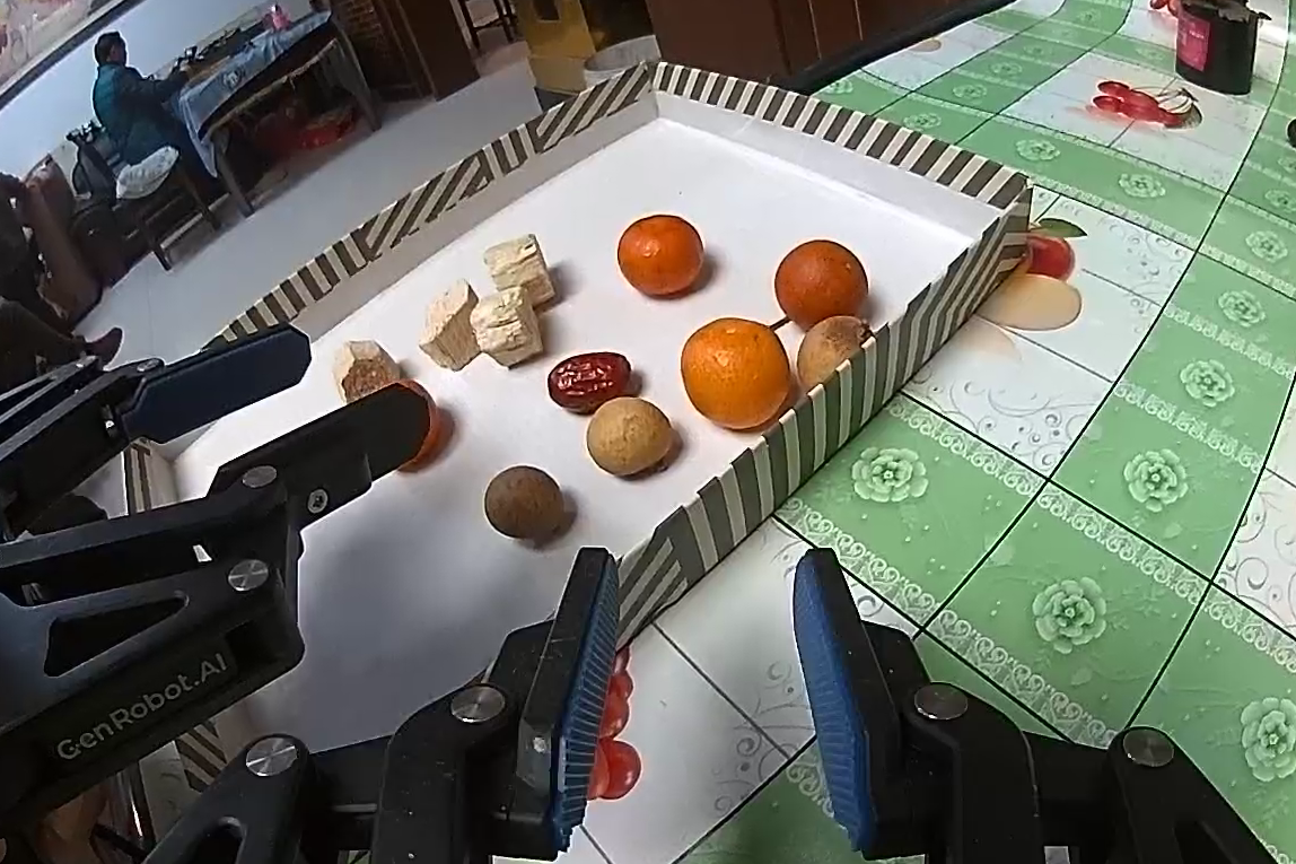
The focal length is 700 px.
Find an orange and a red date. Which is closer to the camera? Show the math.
Orange: pixel (735, 364), depth: about 19.8 cm
Red date: pixel (585, 380), depth: about 22.5 cm
Compare the depths: 19.8 < 22.5
Closer: orange
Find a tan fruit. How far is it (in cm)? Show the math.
Location: (835, 339)
Opposite edges: (797, 372), (859, 318)
Span in pixels = sqrt((859 - 797)^2 + (372 - 318)^2) = 82 px
Real span: about 2.5 cm
Depth = focal length * real span / span in pixels = 700 * 2.5 / 82 = 21.3 cm
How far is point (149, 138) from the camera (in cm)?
259.7
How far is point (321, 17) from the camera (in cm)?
295.6
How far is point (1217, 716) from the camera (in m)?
0.119
